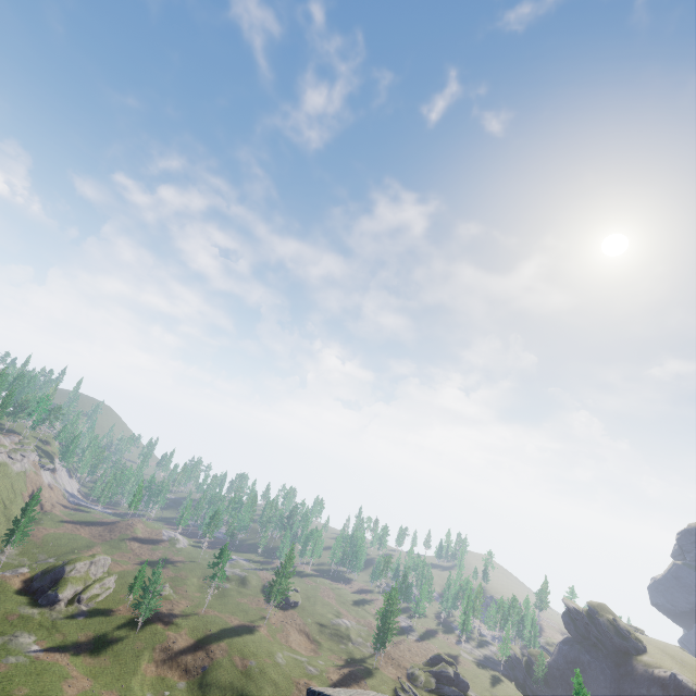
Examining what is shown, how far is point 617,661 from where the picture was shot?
7300cm

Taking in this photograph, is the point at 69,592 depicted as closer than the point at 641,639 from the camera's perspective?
Yes

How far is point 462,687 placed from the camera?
6844 centimetres

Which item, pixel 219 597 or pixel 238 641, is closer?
pixel 238 641

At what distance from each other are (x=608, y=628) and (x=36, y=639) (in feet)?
354

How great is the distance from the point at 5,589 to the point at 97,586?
12.6m

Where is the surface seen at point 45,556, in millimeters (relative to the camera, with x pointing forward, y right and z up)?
(70375, -61248, -42115)

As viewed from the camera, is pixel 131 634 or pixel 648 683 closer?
pixel 131 634

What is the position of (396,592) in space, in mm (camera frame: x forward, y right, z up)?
(74188, 10317, -52047)

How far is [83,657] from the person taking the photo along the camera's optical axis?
48656 mm

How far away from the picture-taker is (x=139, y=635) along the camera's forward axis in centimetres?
5581

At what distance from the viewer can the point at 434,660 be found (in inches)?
2886

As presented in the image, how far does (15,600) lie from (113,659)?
18716 millimetres

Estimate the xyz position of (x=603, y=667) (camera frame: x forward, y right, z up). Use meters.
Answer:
(72.50, 53.13, -66.50)

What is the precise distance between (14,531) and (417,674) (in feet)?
262

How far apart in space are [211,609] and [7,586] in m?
33.9

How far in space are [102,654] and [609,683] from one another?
93.5 m

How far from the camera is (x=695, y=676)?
65438 millimetres

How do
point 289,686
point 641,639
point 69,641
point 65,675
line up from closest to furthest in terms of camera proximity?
point 65,675 → point 69,641 → point 289,686 → point 641,639

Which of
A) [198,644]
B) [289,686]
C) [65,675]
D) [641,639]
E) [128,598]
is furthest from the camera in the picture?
[641,639]

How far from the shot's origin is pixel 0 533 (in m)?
69.9

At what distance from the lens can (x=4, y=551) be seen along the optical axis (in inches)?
2648

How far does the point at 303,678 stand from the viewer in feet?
192
